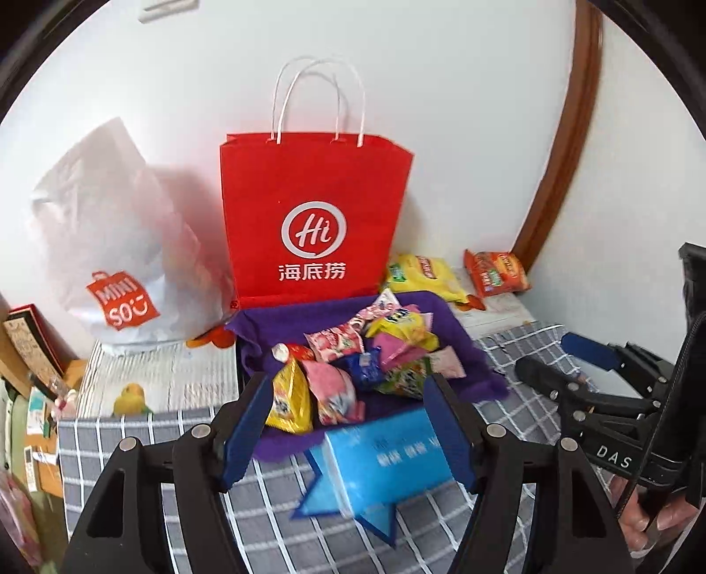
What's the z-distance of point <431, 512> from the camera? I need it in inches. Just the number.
8.8
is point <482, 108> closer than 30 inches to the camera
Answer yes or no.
Yes
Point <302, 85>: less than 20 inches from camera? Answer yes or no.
Yes
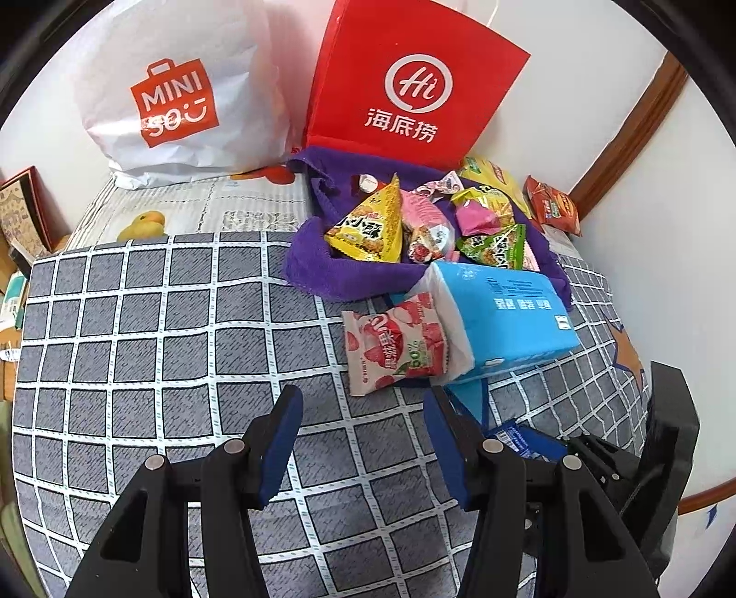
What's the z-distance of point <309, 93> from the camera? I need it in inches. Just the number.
12.1
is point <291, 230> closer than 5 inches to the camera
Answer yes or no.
No
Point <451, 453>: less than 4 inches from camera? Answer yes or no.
Yes
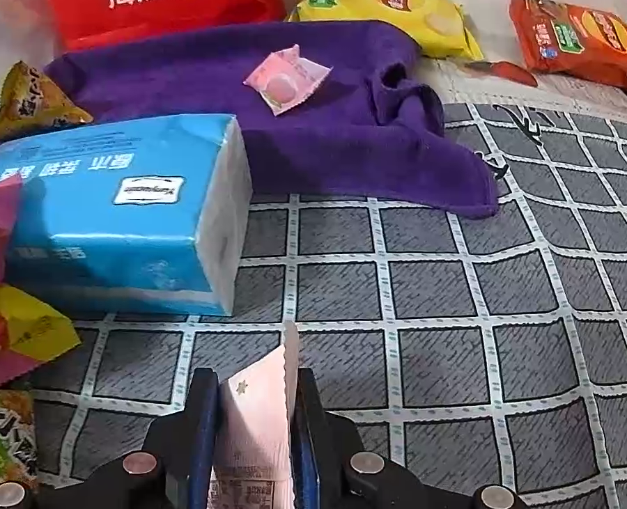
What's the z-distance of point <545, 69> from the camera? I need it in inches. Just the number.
14.2
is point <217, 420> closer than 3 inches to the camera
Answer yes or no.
No
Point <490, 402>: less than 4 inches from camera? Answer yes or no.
No
